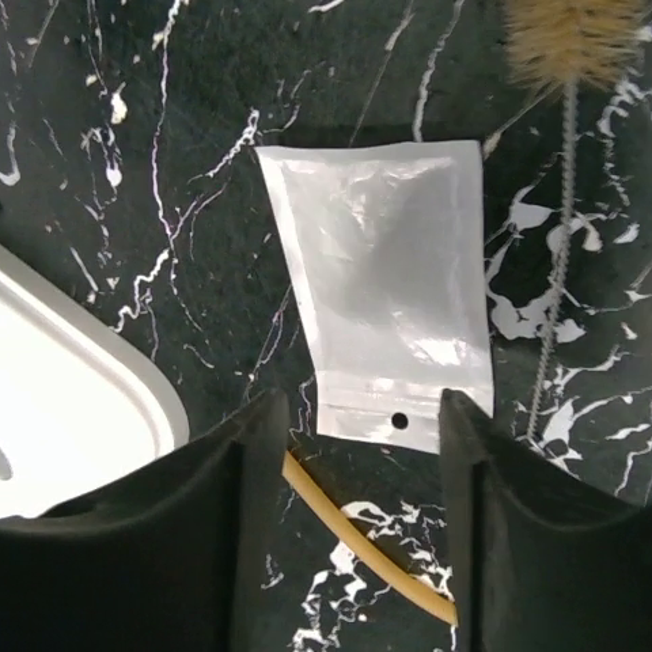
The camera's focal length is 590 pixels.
After a 80 millimetres push forward along its pointing axis, is the end effector still shy of the white packet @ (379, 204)?
A: No B: Yes

A

Suppose you drive the end effector forward by 100 millimetres. Would you still come up short of the brush @ (571, 46)?
A: Yes B: No

B

right shift needed to reach the tan rubber tube @ (404, 583)?
A: No B: Yes

B

Horizontal alignment with the brush @ (571, 46) requires moving which way, left or right?
A: right B: left

A

In which direction and by how much should the end effector translate sideways to align with the white packet? (Unit: mm)

5 millimetres right

